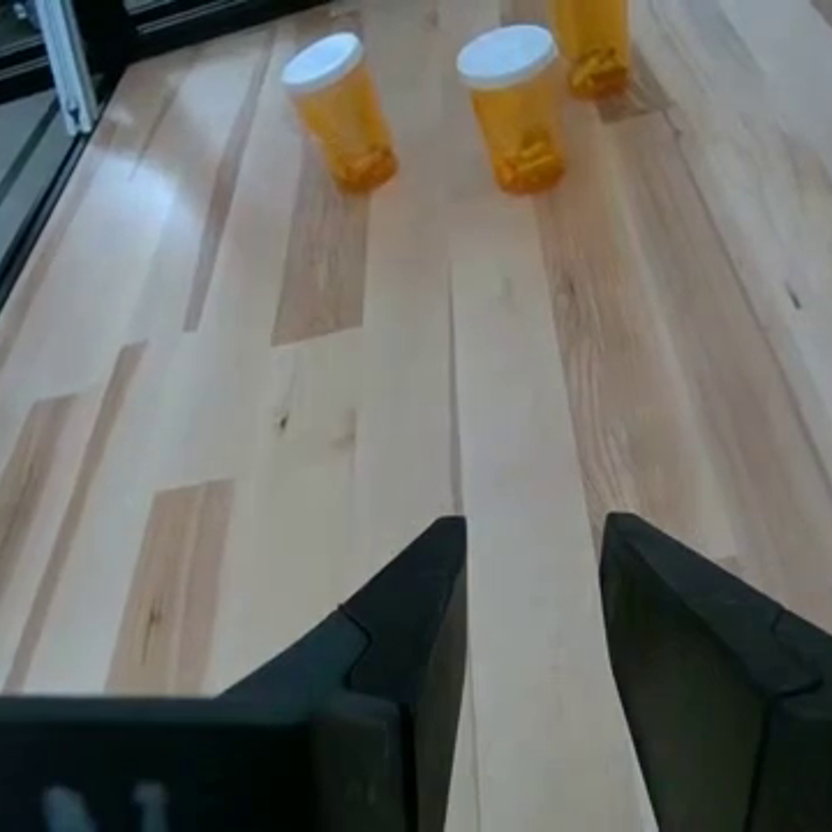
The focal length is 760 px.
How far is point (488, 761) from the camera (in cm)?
21.5
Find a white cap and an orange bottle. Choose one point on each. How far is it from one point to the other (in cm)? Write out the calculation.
White cap: pixel (509, 54), depth ≈ 33.7 cm
Orange bottle: pixel (324, 77), depth ≈ 36.9 cm
Difference across the image ≈ 8.9 cm
Depth difference = 36.9 - 33.7 = 3.2 cm
Total distance = sqrt(difference across the image^2 + depth difference^2) = sqrt(8.9^2 + 3.2^2) = 9.5 cm
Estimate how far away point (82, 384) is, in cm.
37.9
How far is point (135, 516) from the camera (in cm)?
31.2
